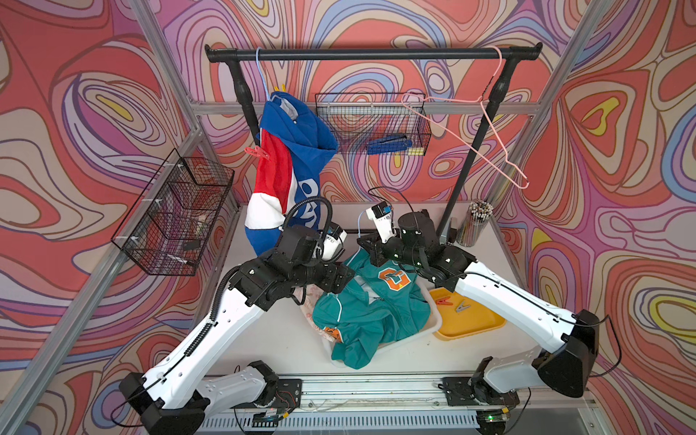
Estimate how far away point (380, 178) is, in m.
1.174
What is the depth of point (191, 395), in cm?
40.3
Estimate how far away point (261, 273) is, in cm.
47.7
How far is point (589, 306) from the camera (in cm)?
74.3
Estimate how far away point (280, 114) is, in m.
0.591
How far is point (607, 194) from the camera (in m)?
0.685
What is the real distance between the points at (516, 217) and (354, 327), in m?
0.818
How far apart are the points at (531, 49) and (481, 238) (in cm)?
68.5
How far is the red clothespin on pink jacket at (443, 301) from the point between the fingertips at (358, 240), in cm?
41.9
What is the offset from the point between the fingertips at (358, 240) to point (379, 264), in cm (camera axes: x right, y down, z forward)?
4.9, 5.4, -8.0
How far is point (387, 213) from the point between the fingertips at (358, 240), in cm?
13.7
